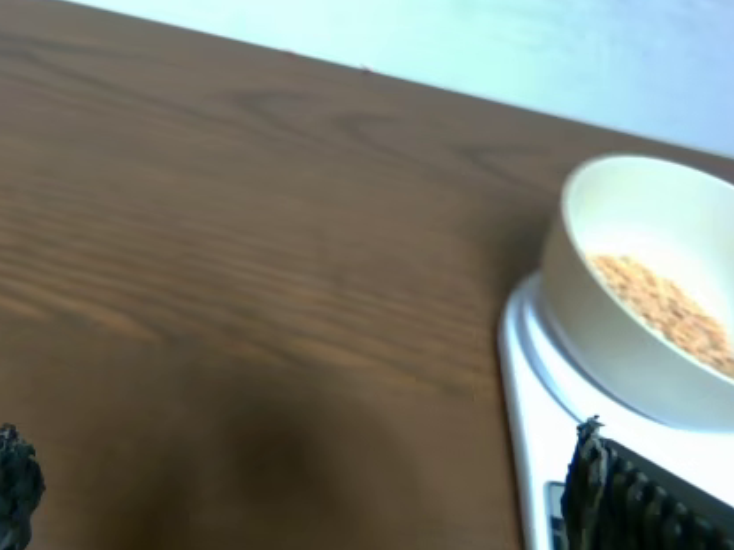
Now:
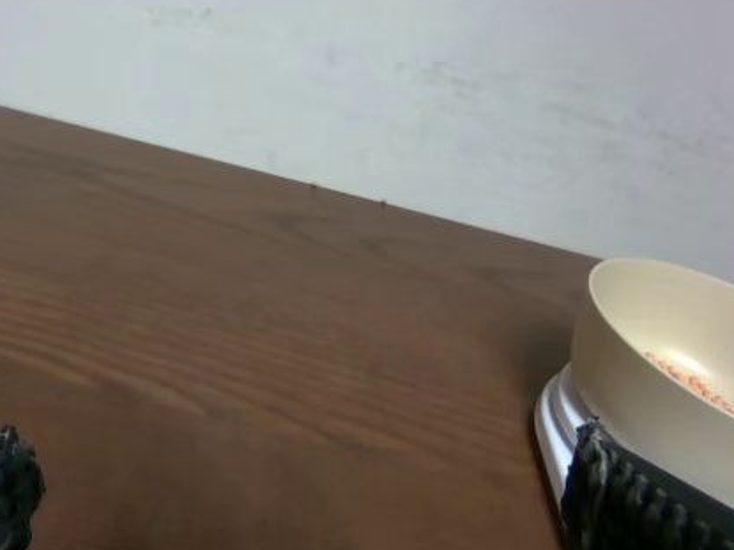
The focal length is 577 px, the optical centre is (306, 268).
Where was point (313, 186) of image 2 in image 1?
[286, 53]
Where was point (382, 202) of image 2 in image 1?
[365, 69]
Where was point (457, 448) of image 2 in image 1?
[417, 360]
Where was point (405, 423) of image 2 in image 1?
[367, 336]
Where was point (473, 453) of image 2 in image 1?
[433, 365]
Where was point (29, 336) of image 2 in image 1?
out of view
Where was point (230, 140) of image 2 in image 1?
[190, 2]
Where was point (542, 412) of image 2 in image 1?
[506, 322]
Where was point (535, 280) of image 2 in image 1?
[523, 157]
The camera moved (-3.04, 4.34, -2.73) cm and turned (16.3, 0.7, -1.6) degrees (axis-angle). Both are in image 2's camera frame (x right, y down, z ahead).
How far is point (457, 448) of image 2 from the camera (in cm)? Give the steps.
Match in image 1: (417, 360)
Lens distortion: small
Without the rotation = (417, 360) rotated by (-16.3, -0.7, 1.6) degrees = (414, 544)
Parallax in y = 544 - 448 = 96 px
Pixels from centre = 544 - 268 = 276 px
Depth = (focal length * move down - pixels from centre * move ahead) / parallax = (577 * 4.34 - 276 * (-2.73)) / 96 = (2504.18 - (-753.48)) / 96 = 3257.66 / 96 = 33.9 cm
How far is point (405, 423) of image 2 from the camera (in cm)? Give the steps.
Match in image 1: (367, 336)
Lens distortion: small
Without the rotation = (367, 336) rotated by (-16.3, -0.7, 1.6) degrees = (360, 515)
Parallax in y = 515 - 423 = 92 px
Pixels from centre = 515 - 268 = 247 px
Depth = (focal length * move down - pixels from centre * move ahead) / parallax = (577 * 4.34 - 247 * (-2.73)) / 92 = (2504.18 - (-674.31)) / 92 = 3178.49 / 92 = 34.5 cm
